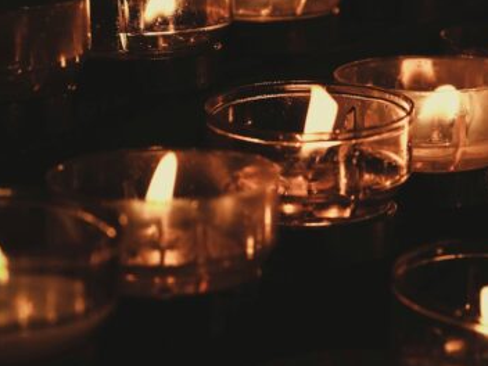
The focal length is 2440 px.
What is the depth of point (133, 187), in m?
0.596
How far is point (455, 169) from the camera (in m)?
0.679
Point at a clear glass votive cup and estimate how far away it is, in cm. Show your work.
Pixel: (180, 221)
Edge pixels: (47, 179), (275, 237)
Size in the image = sqrt((275 - 47)^2 + (237 - 179)^2) = 235 px
Real size ≈ 5.5 cm
Depth = focal length * real size / size in the image = 2440 * 5.5 / 235 = 57.1 cm
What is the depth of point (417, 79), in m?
0.705
